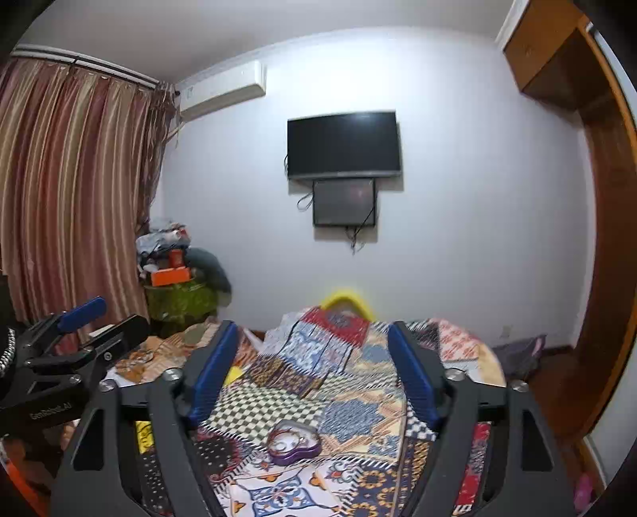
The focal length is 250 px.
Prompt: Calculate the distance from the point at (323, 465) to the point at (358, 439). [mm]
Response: Around 91 millimetres.

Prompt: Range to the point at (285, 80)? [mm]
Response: I'd estimate 1501 millimetres.

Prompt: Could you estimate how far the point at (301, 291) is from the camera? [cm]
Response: I'd say 171.4 centimetres.

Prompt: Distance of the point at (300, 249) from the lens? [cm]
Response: I'd estimate 167.0 centimetres.

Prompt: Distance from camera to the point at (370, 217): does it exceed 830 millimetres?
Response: Yes.

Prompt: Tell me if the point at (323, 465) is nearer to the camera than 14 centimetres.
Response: No.

